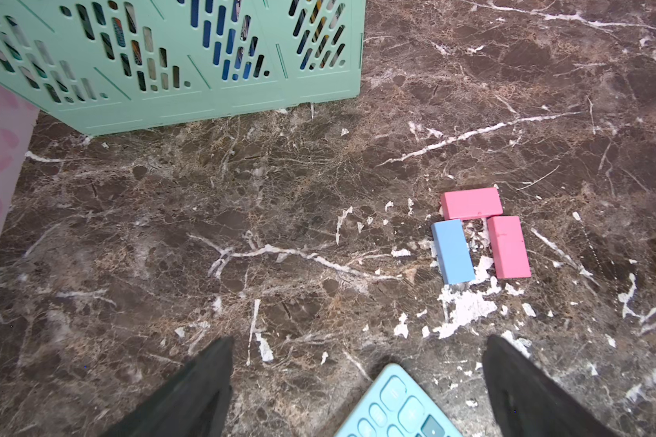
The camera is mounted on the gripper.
**If you crop this photo from the top edge downward, is the calculator the last of the two to be cut away, compared with the pink building block located at 504,227?**
yes

**From the camera's viewpoint, would 'go left of the pink building block located at 504,227' be a good hint for finding the calculator?**
yes

**Is it wrong to say that the calculator sits right of the pink building block located at 504,227 from the camera's point of view?**
yes

